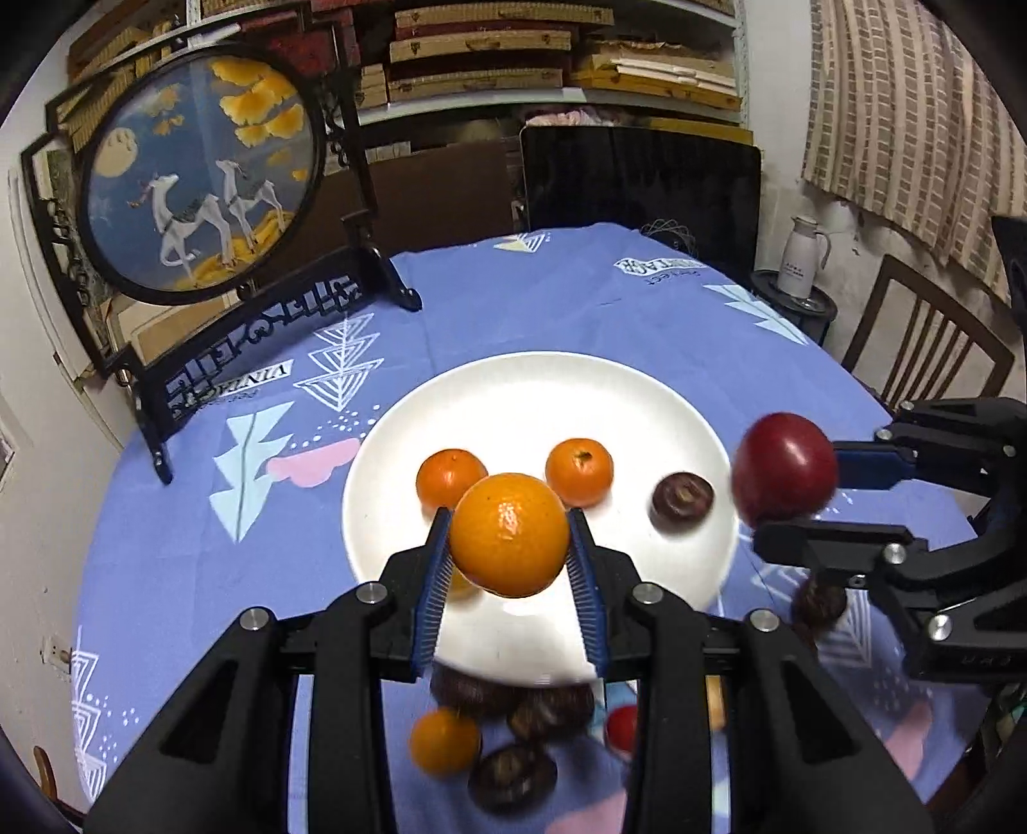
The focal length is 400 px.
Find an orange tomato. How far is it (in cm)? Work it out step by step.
Position in the image: (447, 473)
Edges: (421, 502), (470, 453)
Span in the image = √((470 - 421)² + (502 - 453)²) = 69 px
Real span ≈ 4.3 cm
Distance from the camera = focal length × real span / span in the image = 400 × 4.3 / 69 = 24.9 cm
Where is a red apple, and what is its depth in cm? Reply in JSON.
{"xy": [786, 464], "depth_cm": 9.3}
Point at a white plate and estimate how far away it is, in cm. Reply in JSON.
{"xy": [504, 409], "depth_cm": 32.2}
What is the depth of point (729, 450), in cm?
28.1
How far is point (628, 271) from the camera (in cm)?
48.9
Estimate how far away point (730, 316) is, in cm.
40.8
